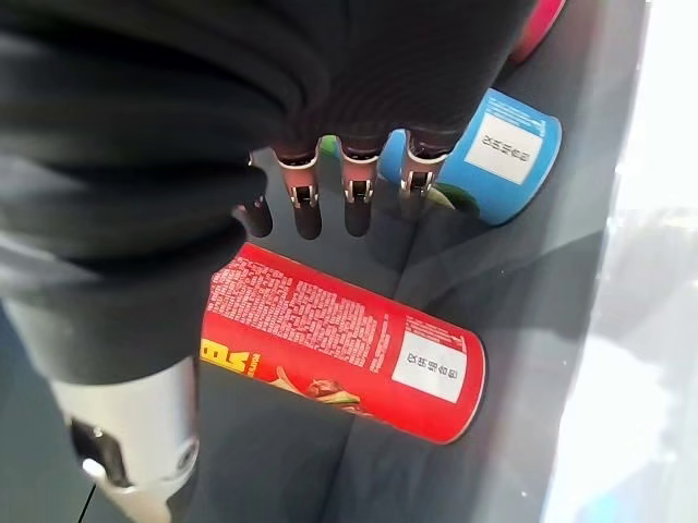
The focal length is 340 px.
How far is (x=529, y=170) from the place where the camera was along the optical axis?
7.39 inches

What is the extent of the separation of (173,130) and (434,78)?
0.052 m

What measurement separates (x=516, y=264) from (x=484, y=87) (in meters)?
0.152

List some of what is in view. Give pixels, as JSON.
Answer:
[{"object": "blue can", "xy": [502, 153]}, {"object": "red can", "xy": [343, 342]}]

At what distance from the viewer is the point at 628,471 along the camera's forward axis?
0.385 ft

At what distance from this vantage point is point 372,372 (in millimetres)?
169

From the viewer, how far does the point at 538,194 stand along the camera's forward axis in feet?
0.666

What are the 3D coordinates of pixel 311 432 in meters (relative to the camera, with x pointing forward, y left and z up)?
(0.343, 0.021, -0.153)

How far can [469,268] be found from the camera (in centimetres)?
24.7

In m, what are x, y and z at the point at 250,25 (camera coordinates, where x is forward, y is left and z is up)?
(0.044, 0.010, 0.032)

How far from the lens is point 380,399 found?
172mm

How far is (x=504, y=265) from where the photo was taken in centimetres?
21.3

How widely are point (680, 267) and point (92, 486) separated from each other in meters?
0.443

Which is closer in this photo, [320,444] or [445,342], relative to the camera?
[445,342]

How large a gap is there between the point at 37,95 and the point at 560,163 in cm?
23.2

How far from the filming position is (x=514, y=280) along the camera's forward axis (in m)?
0.201

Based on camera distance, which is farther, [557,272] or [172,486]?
[557,272]

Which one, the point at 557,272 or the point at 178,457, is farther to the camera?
the point at 557,272
